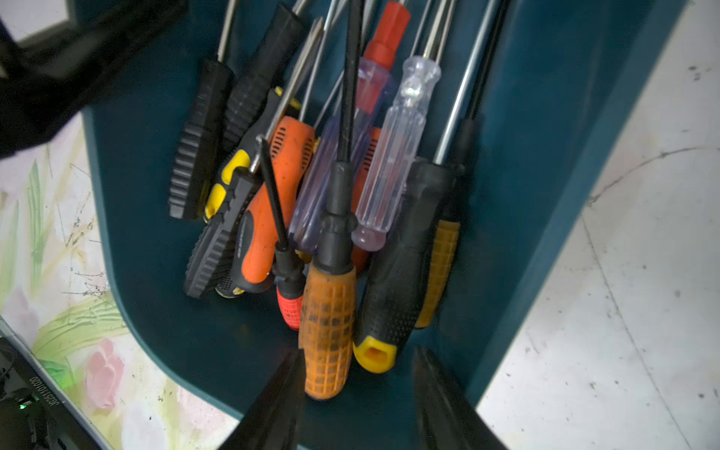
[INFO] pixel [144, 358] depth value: 21.5 cm
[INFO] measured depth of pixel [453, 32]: 11.2 cm
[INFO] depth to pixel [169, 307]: 13.3 cm
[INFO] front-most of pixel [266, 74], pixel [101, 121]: Pixel [101, 121]
